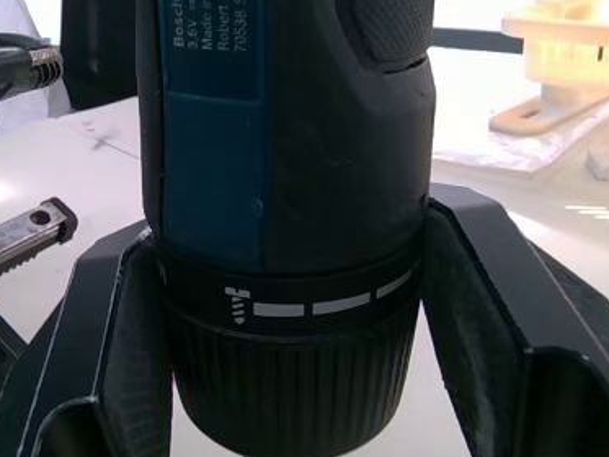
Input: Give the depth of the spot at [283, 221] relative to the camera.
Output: About 74 millimeters.
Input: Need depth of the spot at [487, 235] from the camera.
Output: The depth is 78 millimeters.
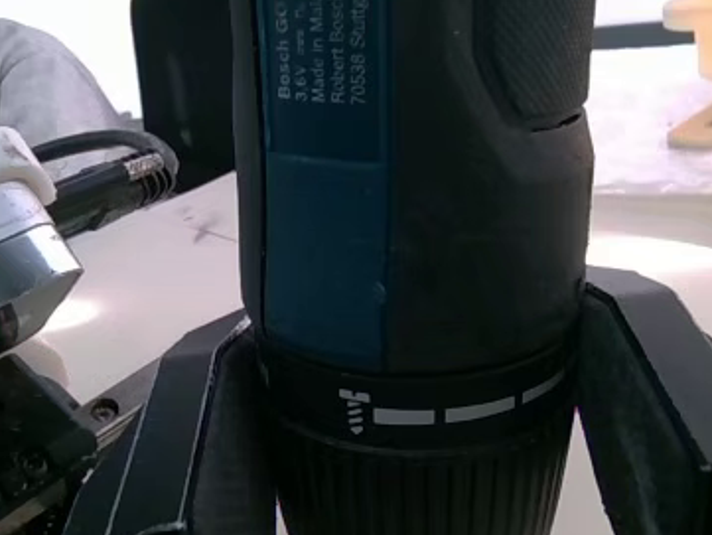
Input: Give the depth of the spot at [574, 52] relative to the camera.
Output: About 70 millimeters.
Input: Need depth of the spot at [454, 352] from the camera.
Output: The depth is 74 millimeters.
